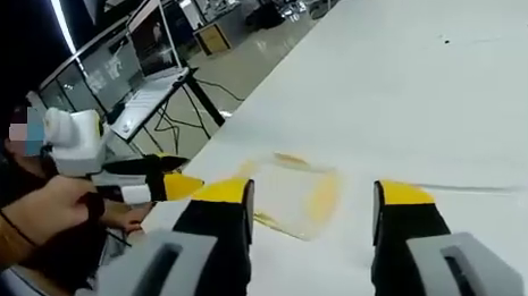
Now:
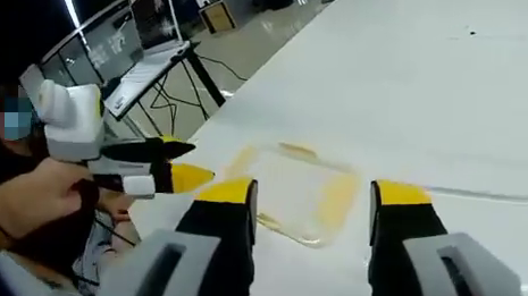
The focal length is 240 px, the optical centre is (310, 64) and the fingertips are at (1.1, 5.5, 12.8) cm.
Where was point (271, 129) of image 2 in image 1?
[268, 143]
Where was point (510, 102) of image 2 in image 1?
[489, 100]
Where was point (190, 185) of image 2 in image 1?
[182, 191]
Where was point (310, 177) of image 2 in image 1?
[302, 182]
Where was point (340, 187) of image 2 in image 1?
[326, 188]
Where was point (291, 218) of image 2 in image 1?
[287, 217]
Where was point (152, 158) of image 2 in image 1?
[148, 170]
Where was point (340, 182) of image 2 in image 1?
[326, 183]
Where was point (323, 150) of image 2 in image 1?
[313, 158]
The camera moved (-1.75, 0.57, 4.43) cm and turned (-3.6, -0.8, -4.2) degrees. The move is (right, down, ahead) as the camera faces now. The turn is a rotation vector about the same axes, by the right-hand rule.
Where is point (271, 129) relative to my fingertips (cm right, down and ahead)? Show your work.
Same point in image 1: (268, 143)
Lens distortion: small
With the camera's turn undone = (268, 143) rotated by (3.6, 0.8, 4.2) degrees = (267, 123)
Disparity in y = 123 − 129 = -6 px, too small to triangulate
Estimated depth ≈ 37.8 cm
Right of the camera ≈ -6.3 cm
Down from the camera ≈ 10.7 cm
Offset = (right, down, depth) − fingertips = (-6.3, 10.7, 37.8) − (1.1, 5.5, 12.8) = (-7.4, 5.2, 25.0) cm
Between the fingers? no
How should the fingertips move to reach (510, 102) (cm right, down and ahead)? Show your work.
Same point in image 1: (489, 100)
Lens distortion: too large to triangulate
Estimated depth ≈ 22.4 cm
Right of the camera ≈ 25.6 cm
Down from the camera ≈ 4.9 cm
Offset = (right, down, depth) − fingertips = (25.6, 4.9, 22.4) − (1.1, 5.5, 12.8) = (24.5, -0.6, 9.6) cm
Between the fingers? no
